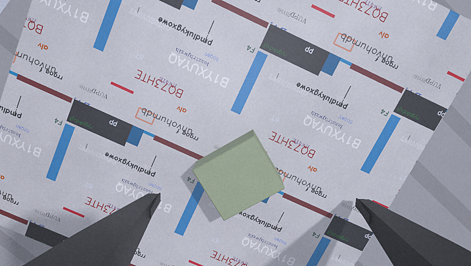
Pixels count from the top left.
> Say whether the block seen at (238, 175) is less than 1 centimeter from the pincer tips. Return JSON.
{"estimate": false}
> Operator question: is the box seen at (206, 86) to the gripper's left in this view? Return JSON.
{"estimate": true}
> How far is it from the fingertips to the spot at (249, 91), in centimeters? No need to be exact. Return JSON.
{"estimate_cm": 6}
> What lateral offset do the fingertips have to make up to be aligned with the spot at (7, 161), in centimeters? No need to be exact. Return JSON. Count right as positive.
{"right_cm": -13}
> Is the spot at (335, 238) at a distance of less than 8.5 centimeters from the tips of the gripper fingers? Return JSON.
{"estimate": true}
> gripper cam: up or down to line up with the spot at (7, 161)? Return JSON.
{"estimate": "up"}
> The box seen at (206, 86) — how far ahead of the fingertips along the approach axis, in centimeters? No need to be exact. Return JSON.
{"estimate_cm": 1}
